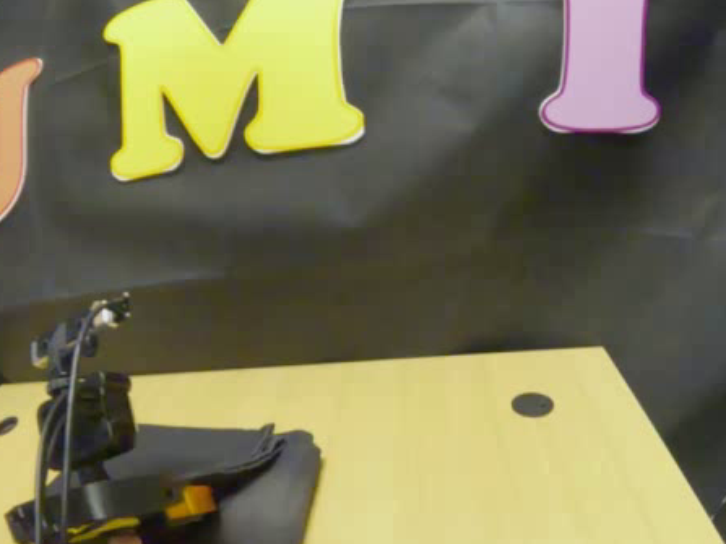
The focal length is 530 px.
Which of the two, the spot at x=273, y=273 or the spot at x=643, y=77, is further from the camera?
the spot at x=273, y=273

Tell me which of the spot at x=554, y=465 and the spot at x=397, y=442 sits nearer to the lens.
the spot at x=554, y=465

Quick one: depth of the spot at x=218, y=101? [inches]
roughly 28.0 inches

